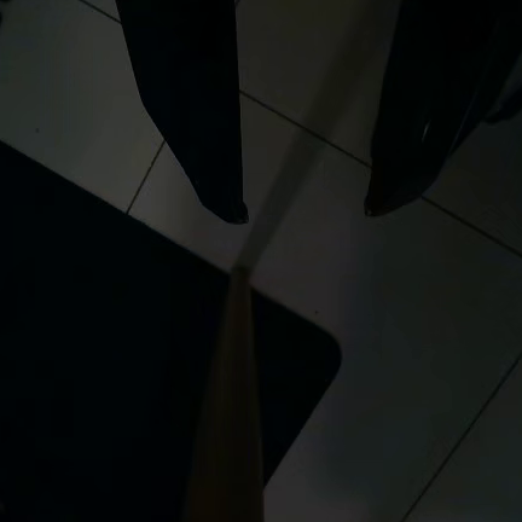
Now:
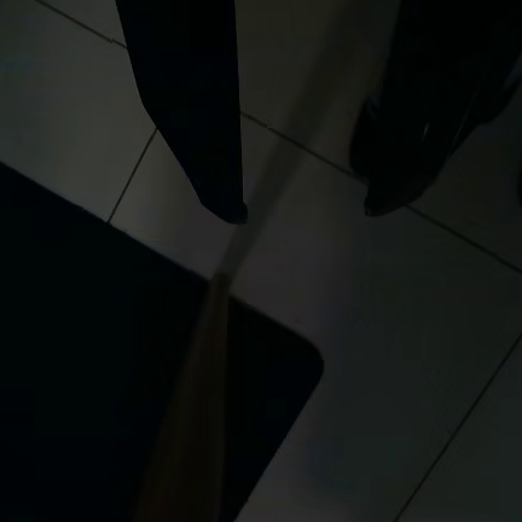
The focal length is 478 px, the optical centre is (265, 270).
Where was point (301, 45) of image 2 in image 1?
[324, 35]
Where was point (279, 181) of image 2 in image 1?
[300, 174]
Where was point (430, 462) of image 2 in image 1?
[445, 452]
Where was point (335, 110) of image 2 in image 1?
[357, 102]
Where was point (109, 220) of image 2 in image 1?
[127, 210]
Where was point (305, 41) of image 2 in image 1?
[328, 32]
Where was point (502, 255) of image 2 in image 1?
[521, 250]
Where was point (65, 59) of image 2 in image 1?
[84, 47]
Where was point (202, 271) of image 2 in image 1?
[221, 262]
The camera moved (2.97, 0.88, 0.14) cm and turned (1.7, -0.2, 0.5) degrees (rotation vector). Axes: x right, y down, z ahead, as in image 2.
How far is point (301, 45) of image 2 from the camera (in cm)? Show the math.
Match in image 1: (324, 35)
Lens distortion: small
Without the rotation = (324, 35) rotated by (-1.7, 0.2, -0.5) degrees = (323, 52)
Disparity in x = 323 - 301 = 22 px
Pixels from centre = 323 - 265 = 58 px
Depth = (focal length * move right - pixels from centre * move ahead) / disparity = (478 * 2.97 - 58 * 0.14) / 22 = (1419.66 - 8.12) / 22 = 1411.54 / 22 = 64.2 cm
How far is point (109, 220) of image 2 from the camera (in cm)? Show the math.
Match in image 1: (127, 210)
Lens distortion: small
Without the rotation = (127, 210) rotated by (-1.7, 0.2, -0.5) degrees = (129, 226)
Disparity in x = 129 - 109 = 20 px
Pixels from centre = 129 - 265 = -136 px
Depth = (focal length * move right - pixels from centre * move ahead) / disparity = (478 * 2.97 - (-136) * 0.14) / 20 = (1419.66 - (-19.04)) / 20 = 1438.7 / 20 = 71.9 cm
